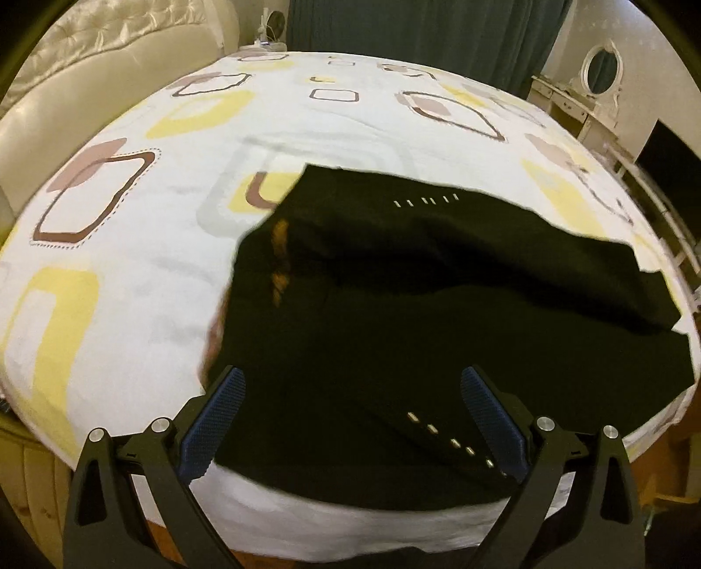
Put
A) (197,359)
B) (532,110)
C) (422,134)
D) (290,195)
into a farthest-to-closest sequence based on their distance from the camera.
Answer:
(532,110), (422,134), (290,195), (197,359)

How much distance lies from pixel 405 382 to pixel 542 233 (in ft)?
0.661

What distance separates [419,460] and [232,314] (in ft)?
0.526

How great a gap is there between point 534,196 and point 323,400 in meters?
0.434

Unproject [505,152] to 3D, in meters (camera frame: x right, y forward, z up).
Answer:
(0.311, 0.432, 0.285)

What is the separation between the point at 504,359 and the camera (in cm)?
17.5

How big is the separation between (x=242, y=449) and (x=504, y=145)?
664 mm

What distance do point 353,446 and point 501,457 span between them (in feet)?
0.306

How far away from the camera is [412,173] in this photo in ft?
1.040

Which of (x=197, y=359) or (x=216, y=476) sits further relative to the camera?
(x=197, y=359)

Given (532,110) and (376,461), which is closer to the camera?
(376,461)

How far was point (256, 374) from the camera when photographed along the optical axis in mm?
152

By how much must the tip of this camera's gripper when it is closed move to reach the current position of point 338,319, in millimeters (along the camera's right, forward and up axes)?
(-10, 44, 17)

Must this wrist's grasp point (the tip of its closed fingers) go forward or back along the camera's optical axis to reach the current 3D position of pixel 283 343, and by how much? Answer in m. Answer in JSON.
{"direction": "forward", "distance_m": 0.034}

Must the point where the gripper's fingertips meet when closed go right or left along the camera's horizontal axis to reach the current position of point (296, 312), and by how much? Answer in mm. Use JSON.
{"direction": "left", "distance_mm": 39}

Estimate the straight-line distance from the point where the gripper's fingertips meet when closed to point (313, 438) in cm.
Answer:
5.5

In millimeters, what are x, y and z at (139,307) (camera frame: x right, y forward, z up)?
(-183, 175, -13)

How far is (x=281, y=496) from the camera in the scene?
12.5 centimetres

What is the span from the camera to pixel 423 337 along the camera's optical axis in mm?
173

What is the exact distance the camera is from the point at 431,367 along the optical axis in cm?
16.5

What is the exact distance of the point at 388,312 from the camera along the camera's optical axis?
179mm

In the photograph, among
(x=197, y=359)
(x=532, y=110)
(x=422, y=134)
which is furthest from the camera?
(x=532, y=110)

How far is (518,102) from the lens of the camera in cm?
97.1

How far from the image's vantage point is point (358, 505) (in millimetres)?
120

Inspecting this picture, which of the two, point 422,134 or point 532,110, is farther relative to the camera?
point 532,110

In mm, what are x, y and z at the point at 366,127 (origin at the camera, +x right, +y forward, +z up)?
(20, 386, 274)

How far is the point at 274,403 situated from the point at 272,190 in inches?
8.75
